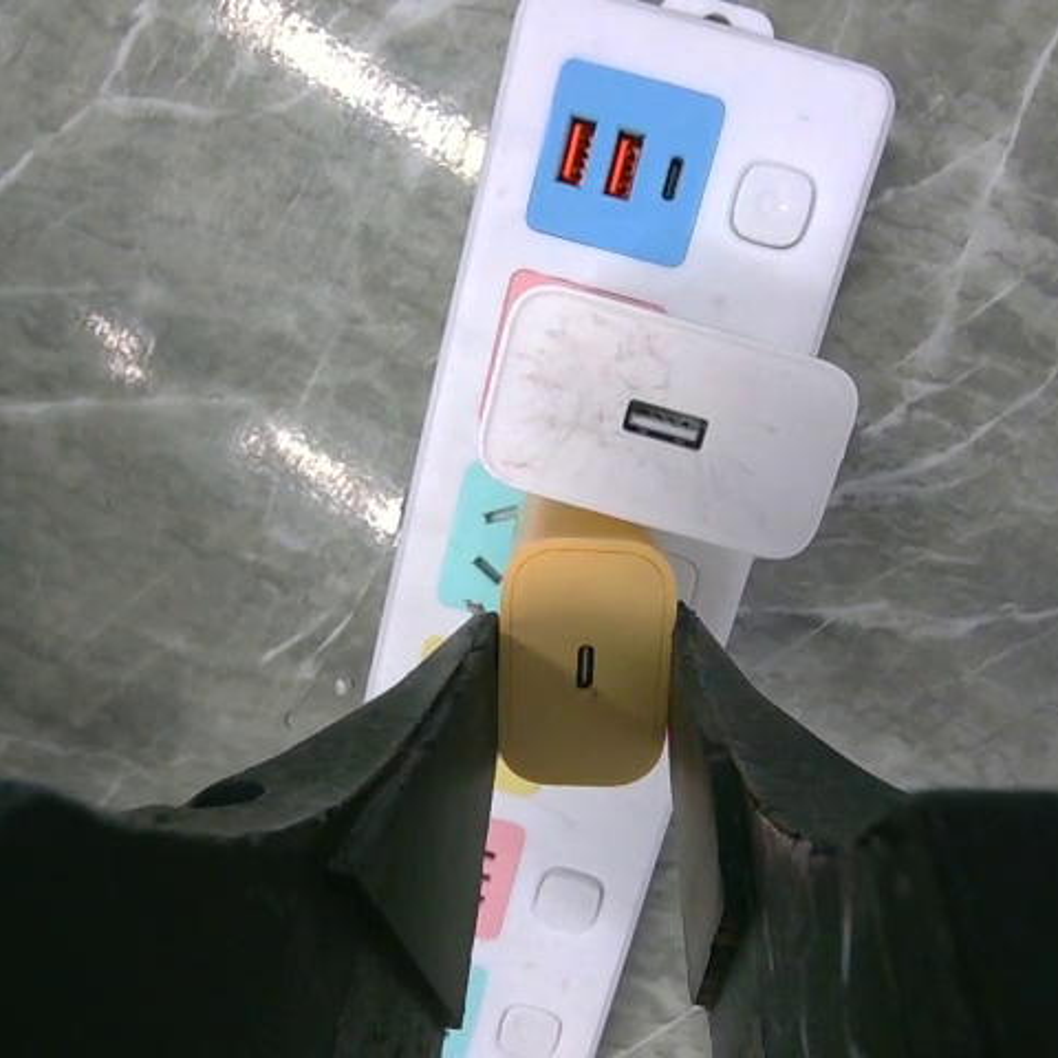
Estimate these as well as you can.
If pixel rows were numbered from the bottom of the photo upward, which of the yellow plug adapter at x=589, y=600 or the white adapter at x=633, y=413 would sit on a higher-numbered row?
The white adapter
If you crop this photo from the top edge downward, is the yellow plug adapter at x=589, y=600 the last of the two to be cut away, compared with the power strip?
Yes
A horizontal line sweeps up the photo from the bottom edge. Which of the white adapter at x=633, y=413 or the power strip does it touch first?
The white adapter
